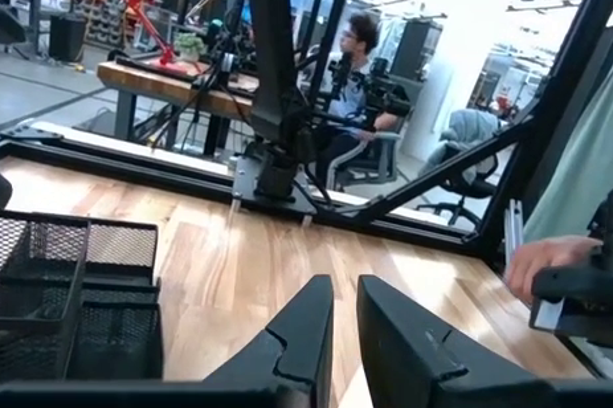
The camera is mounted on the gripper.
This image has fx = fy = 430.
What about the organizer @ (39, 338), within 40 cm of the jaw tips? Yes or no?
yes
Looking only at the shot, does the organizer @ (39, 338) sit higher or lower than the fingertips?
lower
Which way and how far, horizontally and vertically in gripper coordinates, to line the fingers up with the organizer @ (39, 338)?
left 14.3 cm, down 6.8 cm
